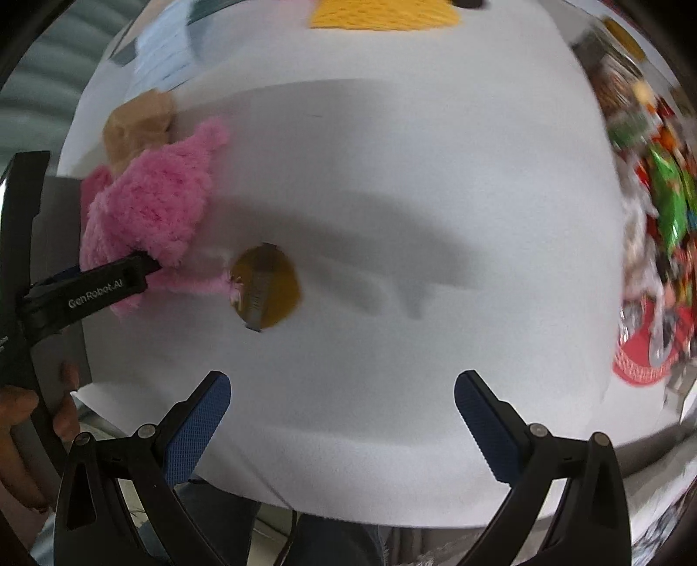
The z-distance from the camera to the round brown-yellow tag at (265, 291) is 17 cm.
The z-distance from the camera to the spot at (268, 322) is 17 cm.
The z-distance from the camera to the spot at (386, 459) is 17 cm.
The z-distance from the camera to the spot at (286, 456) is 18 cm.
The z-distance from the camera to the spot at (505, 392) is 15 cm.
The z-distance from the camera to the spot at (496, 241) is 14 cm.
